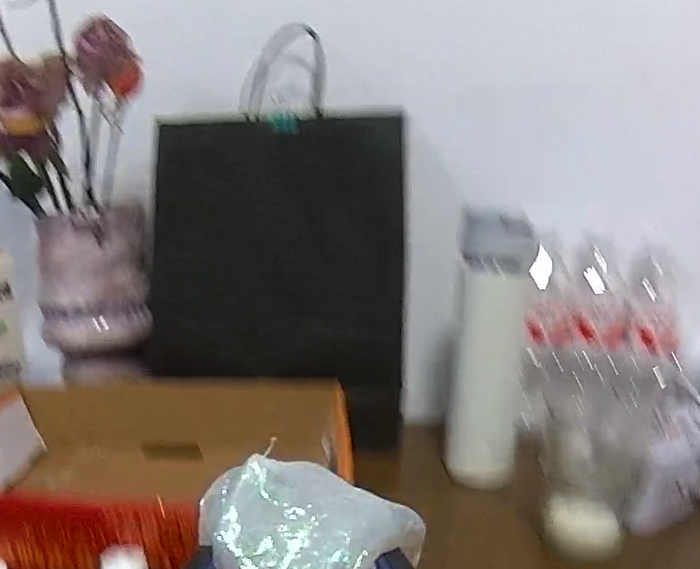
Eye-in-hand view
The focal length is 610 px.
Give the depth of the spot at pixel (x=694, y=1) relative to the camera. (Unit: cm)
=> 58.9 centimeters.
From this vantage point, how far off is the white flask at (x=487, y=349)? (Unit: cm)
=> 50.8 centimeters.
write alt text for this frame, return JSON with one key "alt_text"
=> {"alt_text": "Blurry view of a tabletop against a pale wall, with a vase of flowers, a dark bag, bottles and an open box"}
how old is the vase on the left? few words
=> can't tell from a photo
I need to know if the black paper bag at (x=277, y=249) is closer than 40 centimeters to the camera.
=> No.
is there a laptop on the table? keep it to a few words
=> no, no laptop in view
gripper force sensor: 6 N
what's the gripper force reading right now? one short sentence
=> The gripper force sensor reads 6 N.
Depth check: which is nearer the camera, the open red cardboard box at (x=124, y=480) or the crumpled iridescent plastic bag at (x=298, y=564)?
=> The crumpled iridescent plastic bag.
